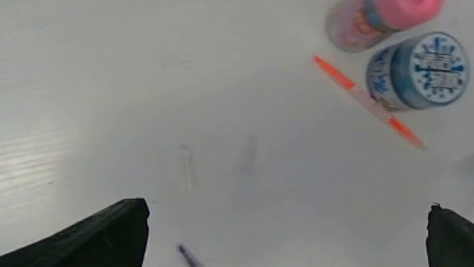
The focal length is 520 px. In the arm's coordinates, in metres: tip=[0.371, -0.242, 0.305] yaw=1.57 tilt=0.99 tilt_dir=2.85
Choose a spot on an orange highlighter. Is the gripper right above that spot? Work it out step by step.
Orange highlighter: at (338, 76)
Spot straight below the gripper: (154, 191)
Offset right in the image ≈ 0.159 m
Offset up in the image ≈ 0.105 m
Image right, in the arm's axes = (cos(yaw), sin(yaw)) = (cos(1.57), sin(1.57)) = (0.001, 1.000)
Image up, in the arm's axes = (-sin(yaw), cos(yaw)) = (-1.000, 0.001)
Move = offset right * image right + offset up * image up = 0.159 * (0.001, 1.000) + 0.105 * (-1.000, 0.001) = (-0.105, 0.159) m
Goal = tip + move = (0.371, -0.242) + (-0.105, 0.159) = (0.266, -0.083) m
Distance to move = sqrt((-0.105)^2 + 0.159^2) = 0.191 m
Lined up (within 0.02 m)? 0.191 >= 0.02, so no
